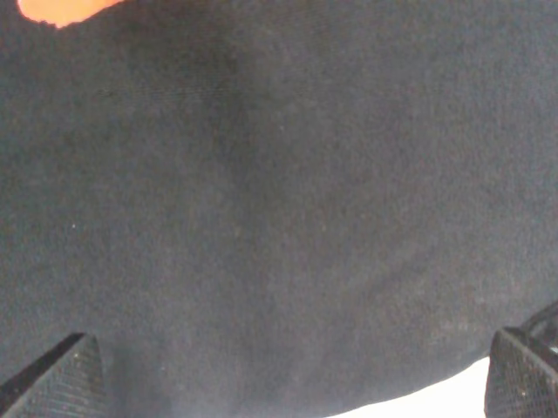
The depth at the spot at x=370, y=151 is 13cm.
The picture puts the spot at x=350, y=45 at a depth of 12cm.
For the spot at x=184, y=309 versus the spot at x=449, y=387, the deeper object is the spot at x=449, y=387.
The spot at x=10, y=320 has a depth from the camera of 14cm.
